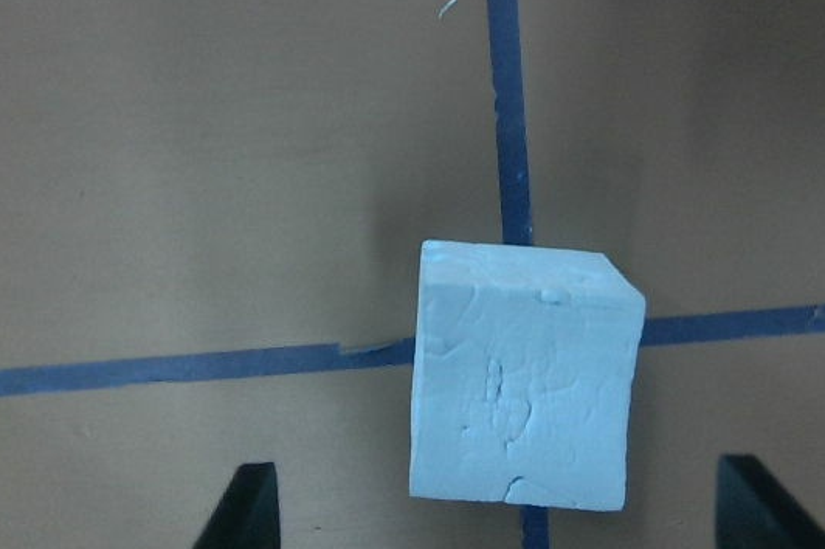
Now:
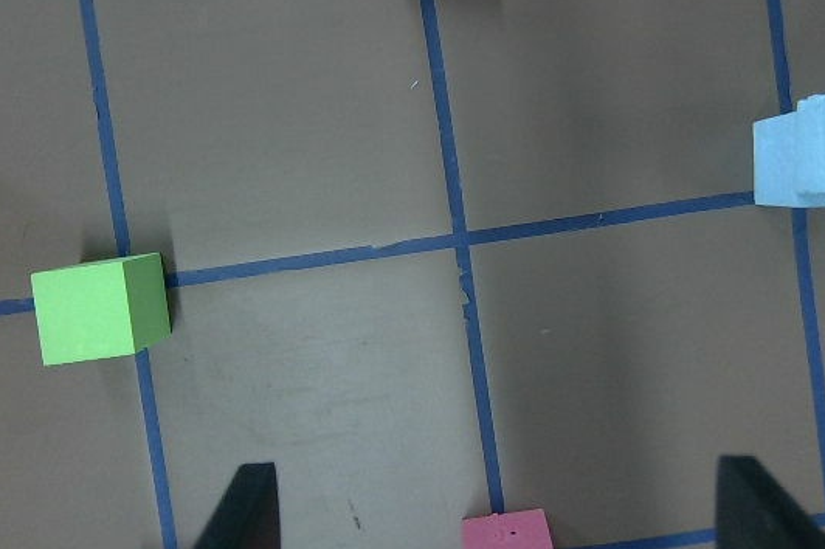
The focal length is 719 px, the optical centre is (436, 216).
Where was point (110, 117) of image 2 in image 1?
out of view
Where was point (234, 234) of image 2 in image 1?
[56, 304]
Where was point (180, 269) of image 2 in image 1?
out of view
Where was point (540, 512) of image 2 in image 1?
out of view
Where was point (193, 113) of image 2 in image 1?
out of view
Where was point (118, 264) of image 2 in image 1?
out of view
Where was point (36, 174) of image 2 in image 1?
out of view
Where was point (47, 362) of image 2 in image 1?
out of view
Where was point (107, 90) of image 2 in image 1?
out of view
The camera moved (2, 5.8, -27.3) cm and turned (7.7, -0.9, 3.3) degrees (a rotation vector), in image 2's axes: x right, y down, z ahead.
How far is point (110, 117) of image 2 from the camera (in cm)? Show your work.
Same point in image 1: out of view, so can't triangulate
Estimated depth ≈ 51.4 cm
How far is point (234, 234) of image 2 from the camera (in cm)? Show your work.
Same point in image 1: (56, 304)
Lens distortion: small
With the camera's turn undone = (56, 304) rotated by (-7.7, 0.9, -3.3) degrees = (69, 425)
Shift in y = 425 − 234 = 191 px
Pixels from centre = 425 − 216 = 209 px
Depth = (focal length × move down − pixels from centre × move ahead) ÷ shift = (719 × 5.8 − 209 × (-27.3)) ÷ 191 = (4170.2 − (-5705.7)) ÷ 191 = 9875.9 ÷ 191 = 51.7 cm
